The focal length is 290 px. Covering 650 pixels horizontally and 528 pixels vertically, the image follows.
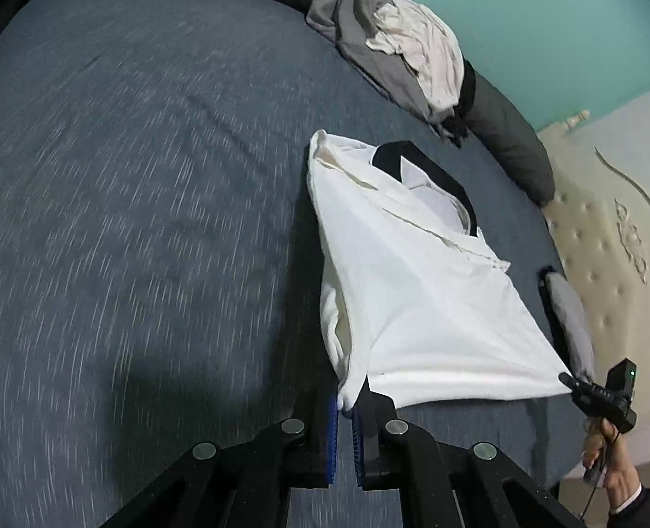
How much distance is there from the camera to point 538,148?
34.38 inches

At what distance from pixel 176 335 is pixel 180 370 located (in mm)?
24

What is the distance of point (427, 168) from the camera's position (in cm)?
41.2

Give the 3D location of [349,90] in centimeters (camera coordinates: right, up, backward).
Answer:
(3.9, 32.1, -45.6)

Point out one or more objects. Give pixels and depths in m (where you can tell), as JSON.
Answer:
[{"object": "black collar", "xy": [438, 180], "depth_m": 0.421}, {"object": "cream tufted headboard", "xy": [620, 263]}, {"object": "dark grey bolster", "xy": [505, 133], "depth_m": 0.817}, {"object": "blue bed", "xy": [131, 208], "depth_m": 0.181}, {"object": "white shirt", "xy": [415, 302], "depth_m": 0.206}]

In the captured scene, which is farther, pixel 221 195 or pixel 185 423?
pixel 221 195

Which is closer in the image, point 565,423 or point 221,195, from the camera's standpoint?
point 221,195

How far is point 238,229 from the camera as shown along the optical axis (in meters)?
0.231

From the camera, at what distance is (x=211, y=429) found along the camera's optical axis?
15.8 centimetres

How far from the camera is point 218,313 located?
19.7 centimetres

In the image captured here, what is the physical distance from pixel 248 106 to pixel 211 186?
5.26 inches

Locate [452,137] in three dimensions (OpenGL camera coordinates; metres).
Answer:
(0.332, 0.348, -0.663)

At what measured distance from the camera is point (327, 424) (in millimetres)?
75

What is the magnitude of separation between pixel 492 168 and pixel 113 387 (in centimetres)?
111.4

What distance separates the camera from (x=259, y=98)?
0.309 metres

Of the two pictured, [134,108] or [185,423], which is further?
[134,108]

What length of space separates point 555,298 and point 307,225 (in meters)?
0.772

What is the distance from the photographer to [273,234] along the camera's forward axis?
0.814 ft
